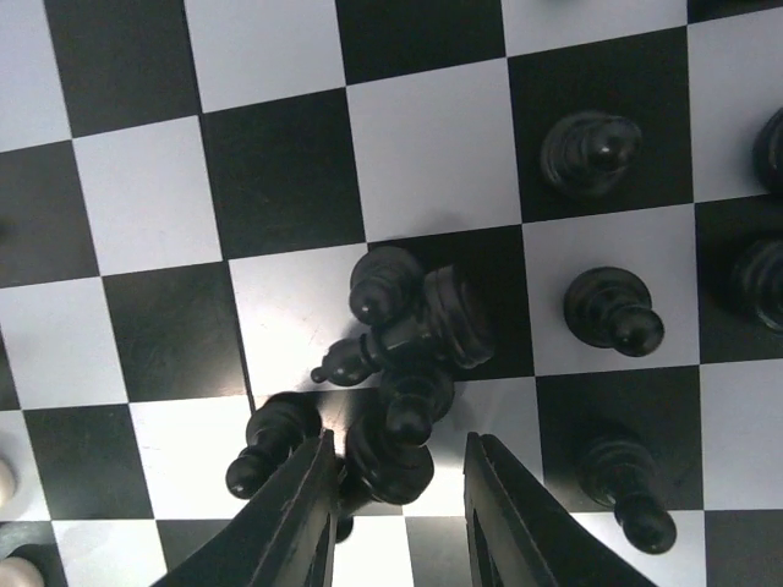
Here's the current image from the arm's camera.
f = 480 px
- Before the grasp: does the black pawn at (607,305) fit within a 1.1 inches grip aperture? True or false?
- True.
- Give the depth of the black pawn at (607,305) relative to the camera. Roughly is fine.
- Approx. 3 inches.
